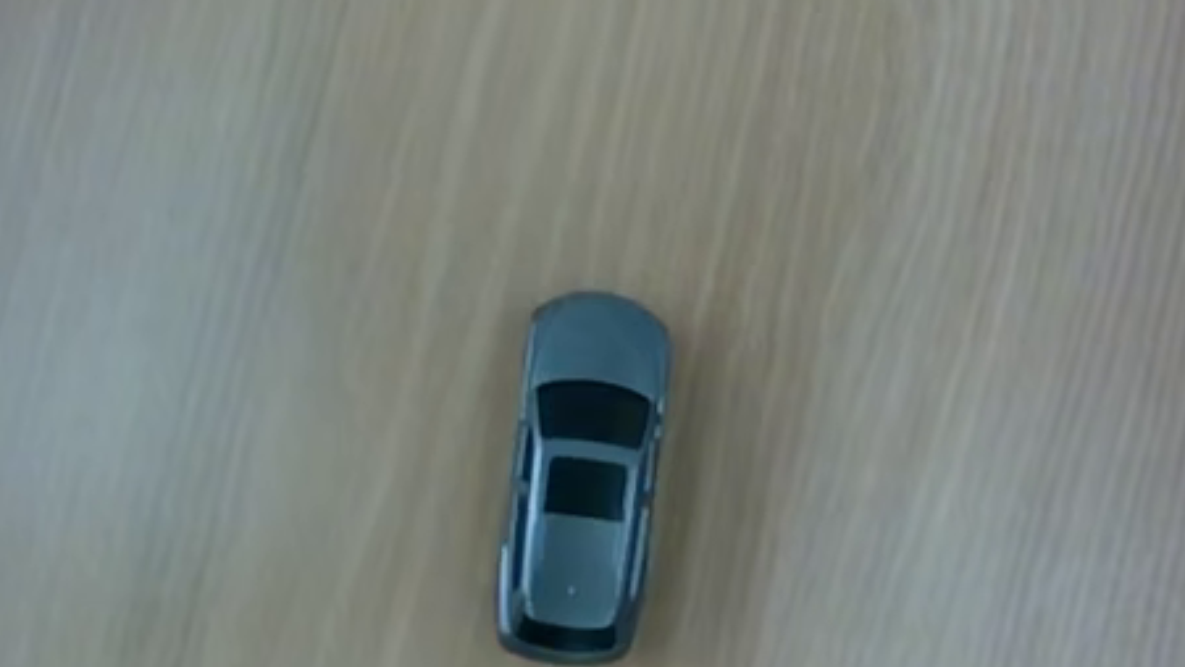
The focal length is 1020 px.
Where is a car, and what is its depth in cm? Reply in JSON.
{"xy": [589, 476], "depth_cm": 17.8}
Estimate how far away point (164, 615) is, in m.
0.194
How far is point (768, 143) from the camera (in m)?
0.199
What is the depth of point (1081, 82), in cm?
20.0
